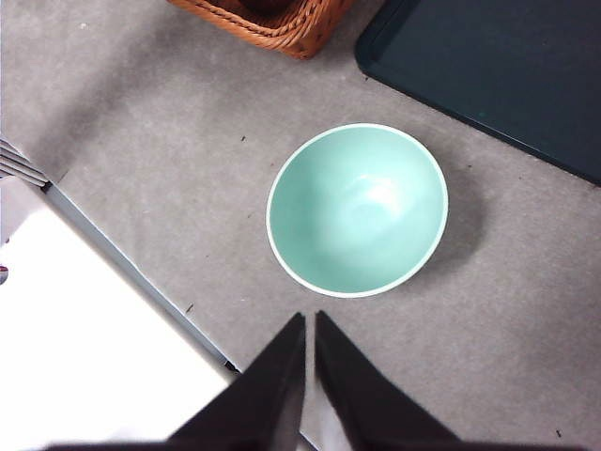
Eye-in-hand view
**If I drew a straight line from the teal bowl @ column 357, row 209 to the spot at column 408, row 298, how long would it be in m? A rough figure will do.**
0.08

**Estimate the camera's range to the spot at column 408, row 298. In m, please. A rough figure will do.**
0.30

**How far would I have to move to get from the spot at column 370, row 56 to the spot at column 28, row 152 in a straight line in m? A rough figure will do.**
0.39

**How far is the spot at column 234, row 356 located from the spot at column 427, row 270 in m? A rough figure will do.**
0.16

**Let me check the distance from the spot at column 411, row 384 to the spot at column 81, row 324. In m, please. A rough figure will do.**
0.30

**Is the teal bowl @ column 357, row 209 in excess of 0.1 m from the lens?**
Yes.

**Is the distance from the camera to the spot at column 81, row 324 greater than the distance to the spot at column 427, row 270?**
Yes.

**The spot at column 234, row 356 further away than the spot at column 28, row 152?**
No.

